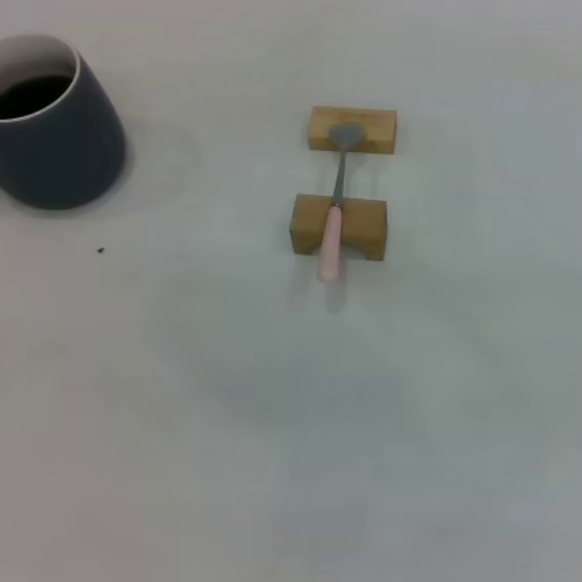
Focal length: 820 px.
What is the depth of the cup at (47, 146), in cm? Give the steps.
Real size ≈ 11.0 cm
Opposite edges: (47, 36), (47, 210)
Apparent size = 210 - 36 = 174 px
Depth = focal length × real size / apparent size = 820 × 11.0 / 174 = 51.8 cm
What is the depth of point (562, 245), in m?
0.558
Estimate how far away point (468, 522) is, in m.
0.463
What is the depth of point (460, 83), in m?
0.630
